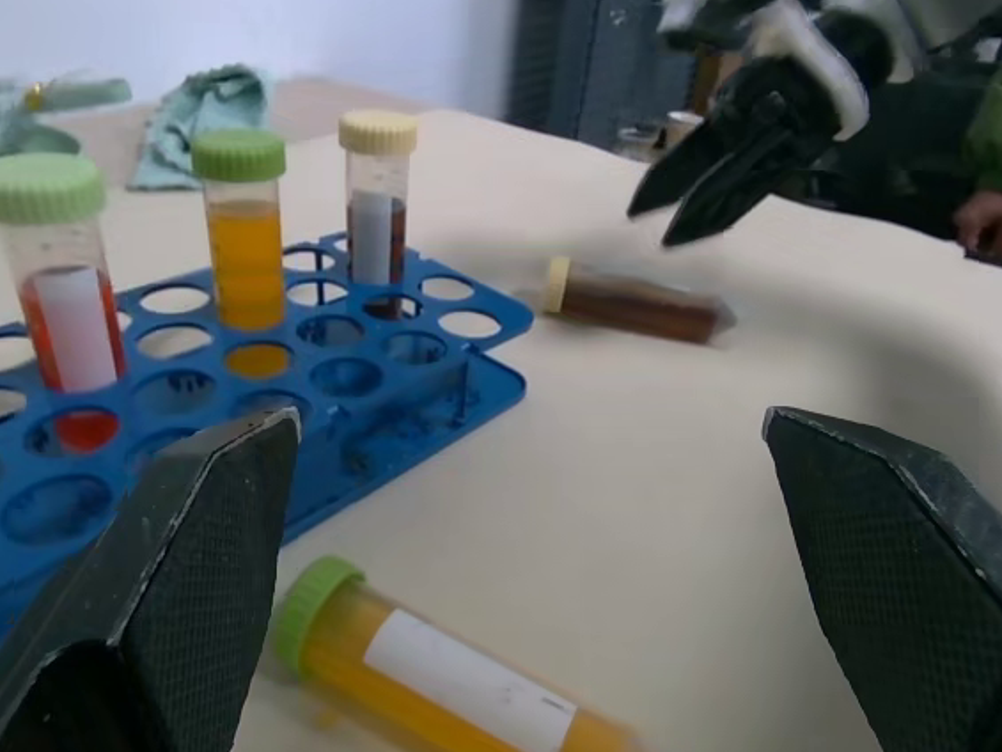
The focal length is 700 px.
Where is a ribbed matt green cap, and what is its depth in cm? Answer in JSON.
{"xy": [29, 187], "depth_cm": 20.0}
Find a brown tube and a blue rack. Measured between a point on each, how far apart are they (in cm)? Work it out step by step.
Brown tube: at (635, 305), depth ≈ 39.6 cm
Blue rack: at (383, 391), depth ≈ 26.1 cm
Difference across the image ≈ 13.3 cm
Depth difference = 39.6 - 26.1 = 13.5 cm
Distance = √(difference across the image² + depth difference²) = √(13.3² + 13.5²) = 19.0 cm
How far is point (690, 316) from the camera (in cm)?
39.2
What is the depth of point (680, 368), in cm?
37.1
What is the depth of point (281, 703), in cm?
19.4
